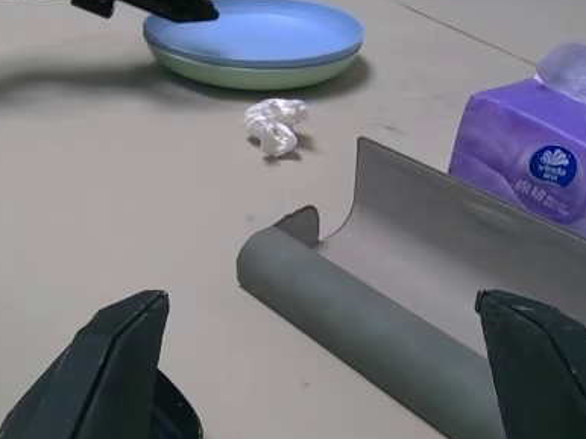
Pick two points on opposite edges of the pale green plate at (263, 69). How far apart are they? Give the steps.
Physical size ≈ 13.9 cm
Edge pixels: (166, 66), (339, 73)
Size in pixels = √((339 - 166)² + (73 - 66)²) = 173 px
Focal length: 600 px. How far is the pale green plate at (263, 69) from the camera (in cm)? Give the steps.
Depth = focal length × physical size / size in pixels = 600 × 13.9 / 173 = 48.2 cm
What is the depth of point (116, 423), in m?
0.094
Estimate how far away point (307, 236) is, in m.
0.303
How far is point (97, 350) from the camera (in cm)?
9.7
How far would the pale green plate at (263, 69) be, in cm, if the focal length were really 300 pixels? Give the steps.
Depth = focal length × physical size / size in pixels = 300 × 13.9 / 173 = 24.1 cm
